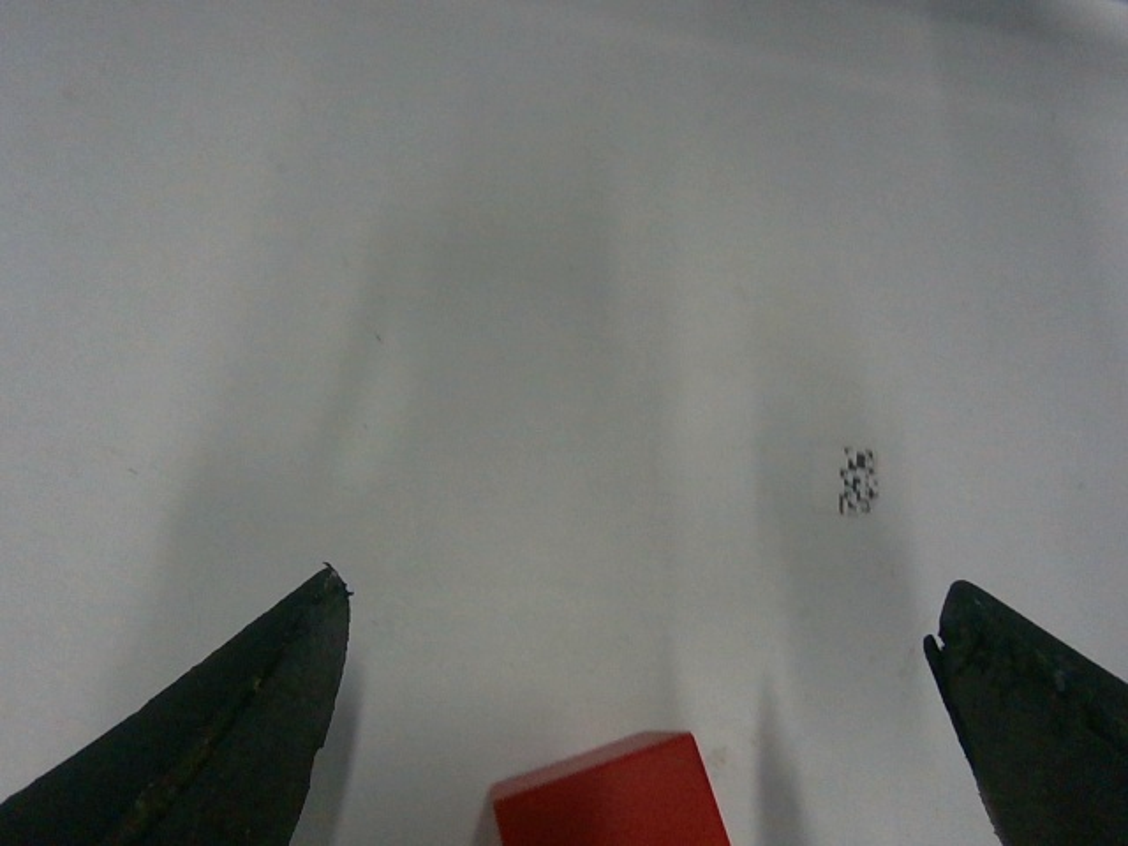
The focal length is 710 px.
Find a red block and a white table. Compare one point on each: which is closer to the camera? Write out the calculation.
Red block: pixel (612, 795), depth: about 12.1 cm
White table: pixel (564, 265), depth: about 19.4 cm
Compare the depths: 12.1 < 19.4
Closer to the camera: red block
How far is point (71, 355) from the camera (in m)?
0.163
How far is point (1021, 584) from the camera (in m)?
0.177
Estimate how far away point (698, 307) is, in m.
0.196
